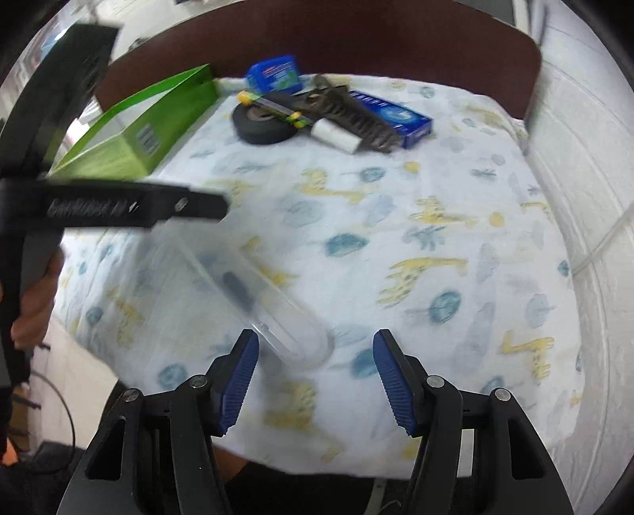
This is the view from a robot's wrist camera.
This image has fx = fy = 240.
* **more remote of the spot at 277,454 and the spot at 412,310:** spot at 412,310
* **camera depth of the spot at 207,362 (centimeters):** 12.3
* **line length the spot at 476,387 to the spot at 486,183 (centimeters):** 17.4
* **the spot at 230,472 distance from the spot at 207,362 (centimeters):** 6.6
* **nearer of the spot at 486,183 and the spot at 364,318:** spot at 364,318
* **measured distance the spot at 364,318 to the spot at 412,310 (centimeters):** 2.8
